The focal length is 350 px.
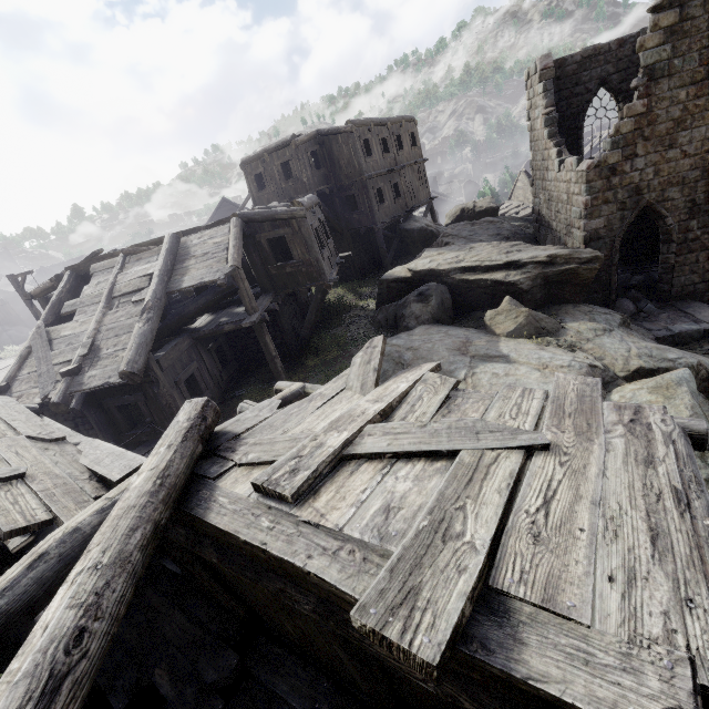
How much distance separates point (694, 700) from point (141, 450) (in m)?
12.0

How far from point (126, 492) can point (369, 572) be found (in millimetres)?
2159

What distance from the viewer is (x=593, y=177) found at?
12375 millimetres

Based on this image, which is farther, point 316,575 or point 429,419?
point 429,419

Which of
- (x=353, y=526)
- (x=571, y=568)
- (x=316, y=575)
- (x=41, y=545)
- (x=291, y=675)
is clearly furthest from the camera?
(x=291, y=675)

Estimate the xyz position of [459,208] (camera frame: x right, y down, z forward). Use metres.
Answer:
(8.98, -12.50, 30.42)

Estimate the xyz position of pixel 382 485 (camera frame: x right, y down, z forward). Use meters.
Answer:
(0.23, 1.09, 2.94)

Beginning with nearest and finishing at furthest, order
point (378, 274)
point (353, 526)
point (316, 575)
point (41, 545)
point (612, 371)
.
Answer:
point (316, 575) → point (353, 526) → point (41, 545) → point (612, 371) → point (378, 274)

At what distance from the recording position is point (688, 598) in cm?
175

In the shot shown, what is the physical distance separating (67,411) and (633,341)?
1590 cm

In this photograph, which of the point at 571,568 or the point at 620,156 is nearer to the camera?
the point at 571,568

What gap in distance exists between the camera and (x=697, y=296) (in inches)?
540

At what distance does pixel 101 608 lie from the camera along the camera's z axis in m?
2.21

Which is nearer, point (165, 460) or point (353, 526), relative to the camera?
point (353, 526)

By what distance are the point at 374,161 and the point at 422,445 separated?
2238 cm

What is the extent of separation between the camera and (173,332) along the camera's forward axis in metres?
12.2

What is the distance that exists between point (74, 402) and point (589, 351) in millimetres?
13898

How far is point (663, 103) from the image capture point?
36.9 feet

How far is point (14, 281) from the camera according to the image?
20.2 metres

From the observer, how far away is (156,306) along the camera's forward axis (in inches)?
417

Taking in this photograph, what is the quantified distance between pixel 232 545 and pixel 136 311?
33.5 ft

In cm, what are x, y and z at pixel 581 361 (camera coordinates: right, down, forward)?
(566, 18, 885)

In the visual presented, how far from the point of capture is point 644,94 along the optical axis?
36.8ft
